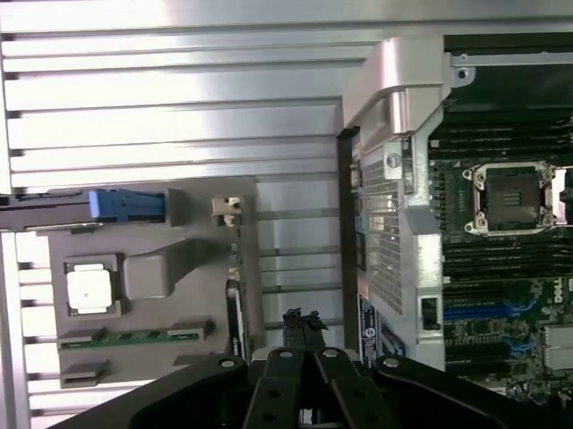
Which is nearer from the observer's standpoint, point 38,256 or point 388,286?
point 388,286

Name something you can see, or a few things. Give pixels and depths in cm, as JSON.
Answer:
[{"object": "gpu", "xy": [234, 315], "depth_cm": 29.6}, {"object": "holder", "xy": [162, 268], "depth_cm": 22.8}]

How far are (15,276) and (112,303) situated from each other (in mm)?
116

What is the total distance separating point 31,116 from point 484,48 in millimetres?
420

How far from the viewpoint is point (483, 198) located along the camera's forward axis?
361 millimetres

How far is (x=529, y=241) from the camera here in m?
0.36

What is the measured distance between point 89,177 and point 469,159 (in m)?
0.40

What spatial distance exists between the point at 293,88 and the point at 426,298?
257mm

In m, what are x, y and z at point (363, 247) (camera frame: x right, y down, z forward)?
(0.073, 0.027, 0.330)

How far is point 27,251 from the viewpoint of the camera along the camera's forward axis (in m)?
0.37

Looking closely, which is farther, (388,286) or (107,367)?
(107,367)

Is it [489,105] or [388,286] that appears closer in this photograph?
[388,286]

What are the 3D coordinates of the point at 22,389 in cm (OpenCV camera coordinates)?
(-28.2, 18.3, 37.4)

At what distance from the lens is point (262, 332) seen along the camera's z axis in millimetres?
376

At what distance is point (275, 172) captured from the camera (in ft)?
1.23

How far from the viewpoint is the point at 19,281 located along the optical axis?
0.37 meters

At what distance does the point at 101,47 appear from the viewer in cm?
36.7

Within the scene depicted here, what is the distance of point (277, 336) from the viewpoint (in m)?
0.38
